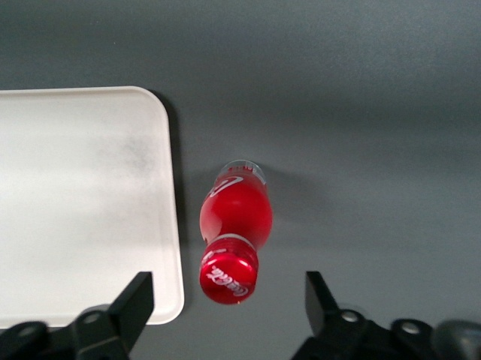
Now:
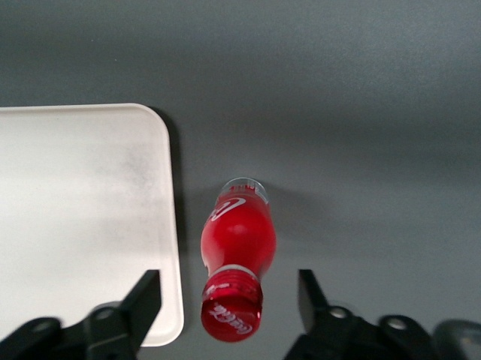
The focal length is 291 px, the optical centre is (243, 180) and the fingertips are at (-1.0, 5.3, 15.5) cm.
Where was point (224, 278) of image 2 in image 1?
[222, 245]
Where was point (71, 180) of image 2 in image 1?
[72, 163]
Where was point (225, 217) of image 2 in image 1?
[223, 193]
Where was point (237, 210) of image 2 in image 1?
[235, 187]
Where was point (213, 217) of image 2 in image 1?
[211, 194]
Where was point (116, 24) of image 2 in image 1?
[114, 6]
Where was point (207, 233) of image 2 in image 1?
[206, 208]
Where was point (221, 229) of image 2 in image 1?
[219, 204]
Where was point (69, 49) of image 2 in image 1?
[68, 32]
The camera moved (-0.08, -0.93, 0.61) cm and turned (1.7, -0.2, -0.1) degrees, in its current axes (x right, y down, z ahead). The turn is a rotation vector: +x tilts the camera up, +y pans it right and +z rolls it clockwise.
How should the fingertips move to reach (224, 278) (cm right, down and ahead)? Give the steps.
In image 1: (222, 245)
Lens distortion: small
Corrected for the turn = (222, 245) rotated by (-1.7, 0.2, 0.1) degrees = (223, 254)
Disparity in y = 254 - 278 = -24 px
Pixels from centre = 254 - 180 = 74 px
Depth = (focal length * move down - pixels from centre * move ahead) / disparity = (291 * (-0.93) - 74 * 0.61) / (-24) = (-270.63 - 45.14) / (-24) = -315.77 / (-24) = 13.2 cm
Right of the camera = (x - centre x) * depth / focal length = (224 - 243) * 13.2 / 291 = -0.9 cm
Down from the camera = (y - centre y) * depth / focal length = (278 - 180) * 13.2 / 291 = 4.4 cm
From the fingertips = (right, down, depth) - fingertips = (-0.9, 4.4, 13.2) - (-1.0, 5.3, 15.5) = (0.1, -0.9, -2.3) cm
Between the fingers? maybe
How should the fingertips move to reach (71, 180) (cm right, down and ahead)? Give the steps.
In image 1: (72, 163)
Lens distortion: small
Corrected for the turn = (72, 163) rotated by (-1.7, 0.2, 0.1) degrees = (74, 171)
Disparity in y = 171 - 180 = -9 px, too small to triangulate
Depth: about 29.4 cm
Right of the camera: about -17.6 cm
Down from the camera: about 0.0 cm
From the fingertips = (right, down, depth) - fingertips = (-17.6, 0.0, 29.4) - (-1.0, 5.3, 15.5) = (-16.6, -5.3, 13.9) cm
Between the fingers? no
